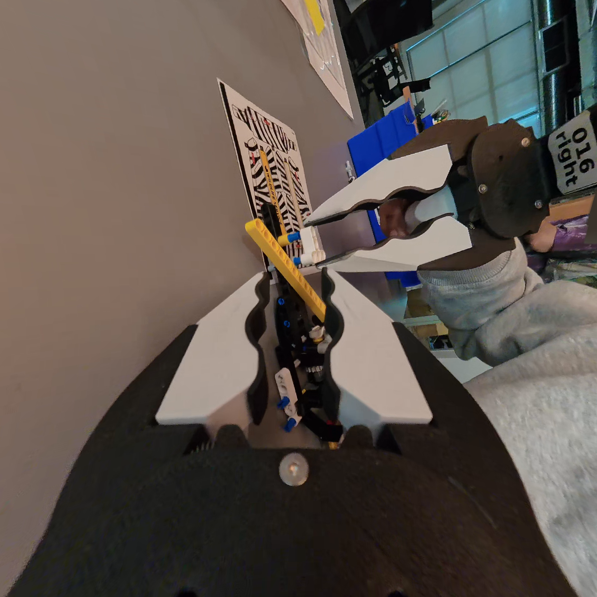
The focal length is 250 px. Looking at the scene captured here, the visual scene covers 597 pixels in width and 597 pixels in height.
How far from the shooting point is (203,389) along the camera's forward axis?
0.230ft

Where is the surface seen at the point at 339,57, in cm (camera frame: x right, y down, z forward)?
(7.9, -46.9, 48.6)

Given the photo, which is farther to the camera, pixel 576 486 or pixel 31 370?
pixel 576 486

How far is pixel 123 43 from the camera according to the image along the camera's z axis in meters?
0.120

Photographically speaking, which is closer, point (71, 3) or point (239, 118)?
point (71, 3)

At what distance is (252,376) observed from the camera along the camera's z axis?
0.073 metres

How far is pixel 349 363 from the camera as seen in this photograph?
7.8cm

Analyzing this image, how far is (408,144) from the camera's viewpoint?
15.5 cm

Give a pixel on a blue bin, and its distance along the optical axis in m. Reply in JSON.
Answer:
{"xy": [381, 145], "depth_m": 0.406}

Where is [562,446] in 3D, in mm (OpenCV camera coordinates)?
(202, 113, 191)

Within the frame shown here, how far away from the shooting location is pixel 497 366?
0.938 feet

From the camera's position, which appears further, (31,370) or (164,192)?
(164,192)

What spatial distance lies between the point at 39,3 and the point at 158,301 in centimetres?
11.9

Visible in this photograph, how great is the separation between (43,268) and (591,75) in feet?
19.784

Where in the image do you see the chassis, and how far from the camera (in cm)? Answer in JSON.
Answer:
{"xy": [290, 339], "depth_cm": 17.5}

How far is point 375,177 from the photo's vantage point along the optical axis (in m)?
0.154

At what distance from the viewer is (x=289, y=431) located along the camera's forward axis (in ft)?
0.540

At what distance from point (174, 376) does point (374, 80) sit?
4400 millimetres

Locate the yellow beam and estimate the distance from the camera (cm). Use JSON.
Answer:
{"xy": [281, 258], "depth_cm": 15.6}

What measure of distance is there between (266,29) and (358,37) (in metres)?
2.372
